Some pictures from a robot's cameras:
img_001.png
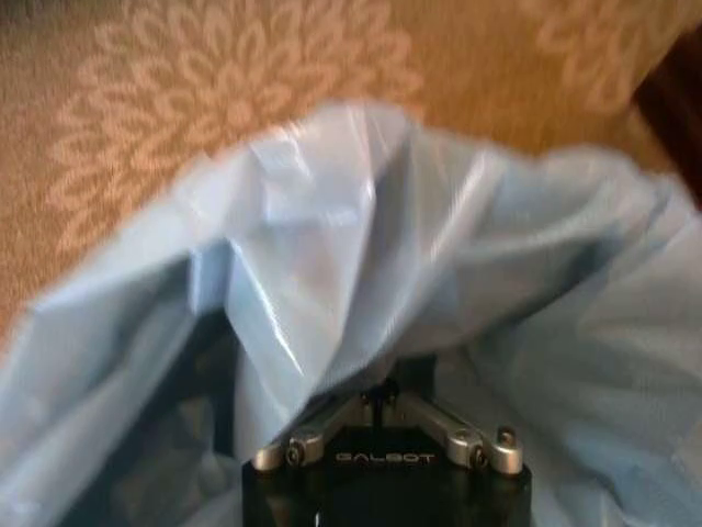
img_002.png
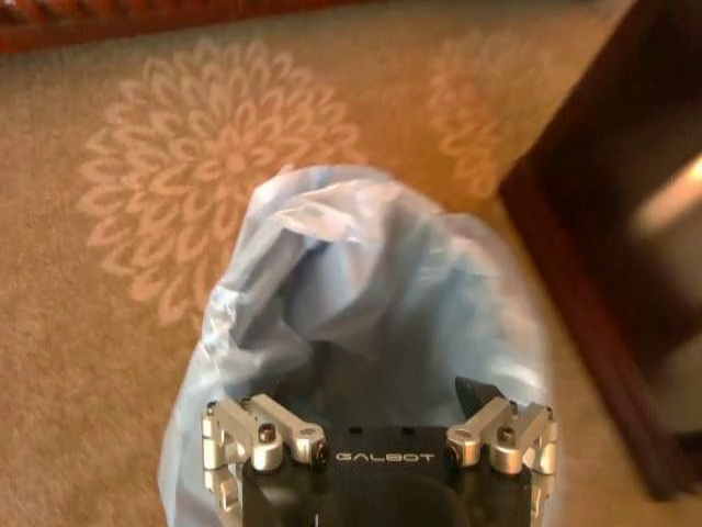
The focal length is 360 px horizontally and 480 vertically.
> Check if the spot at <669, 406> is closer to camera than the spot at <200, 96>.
Yes.
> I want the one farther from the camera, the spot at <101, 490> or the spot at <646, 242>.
spot at <646, 242>
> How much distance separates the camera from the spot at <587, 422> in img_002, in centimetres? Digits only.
56.5
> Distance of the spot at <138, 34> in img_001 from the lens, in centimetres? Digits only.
46.1
